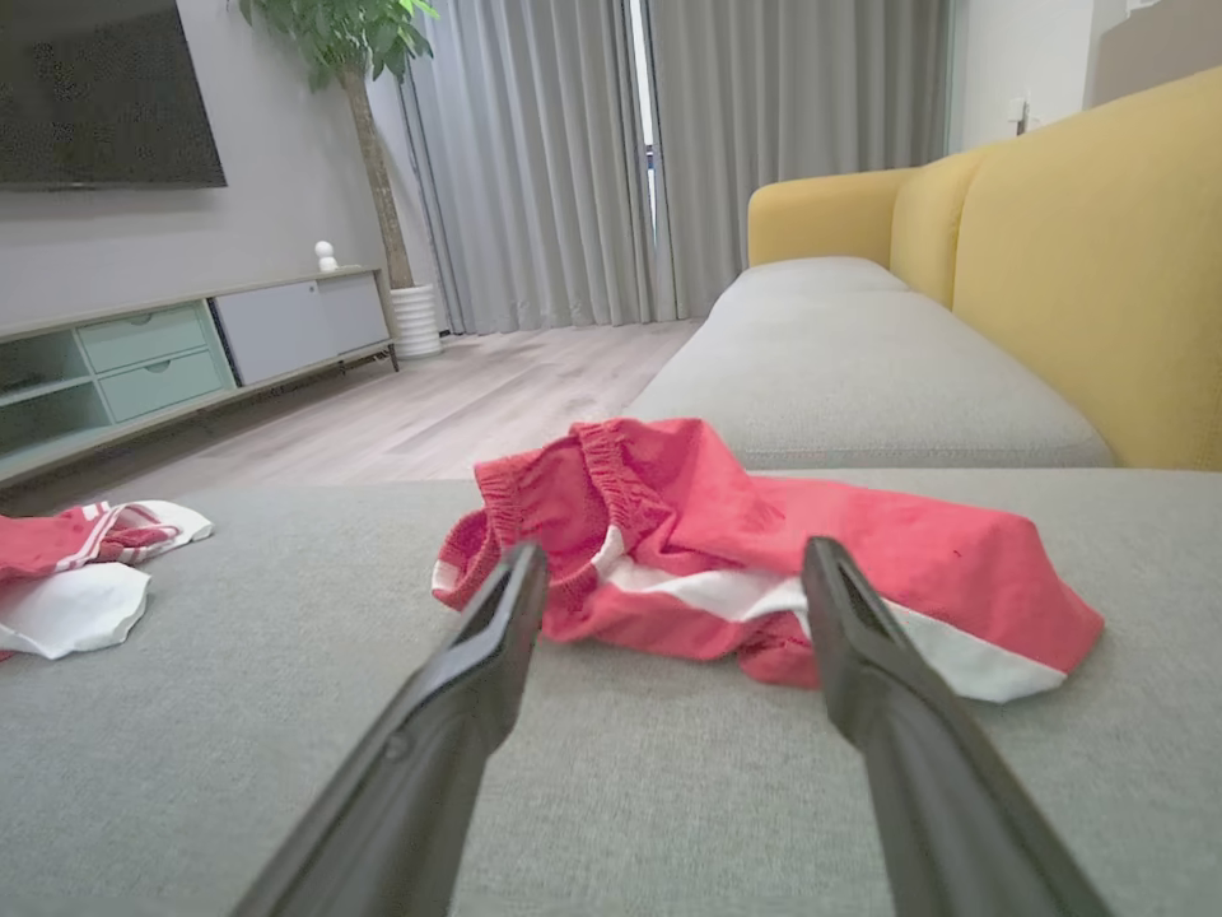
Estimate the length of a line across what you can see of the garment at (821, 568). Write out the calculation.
True span ≈ 27.4 cm
Endpoints: (484, 502), (1102, 623)
Span in the image = √((1102 − 484)² + (623 − 502)²) = 630 px
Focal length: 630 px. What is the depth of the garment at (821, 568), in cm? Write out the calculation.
Depth = focal length × true span ÷ span in the image = 630 × 27.4 ÷ 630 = 27.4 cm
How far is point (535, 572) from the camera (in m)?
0.10
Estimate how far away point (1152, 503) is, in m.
0.39
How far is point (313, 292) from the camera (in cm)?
257.4
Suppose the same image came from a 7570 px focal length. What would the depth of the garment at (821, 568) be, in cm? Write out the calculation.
Depth = focal length × true span ÷ span in the image = 7570 × 27.4 ÷ 630 = 329.2 cm
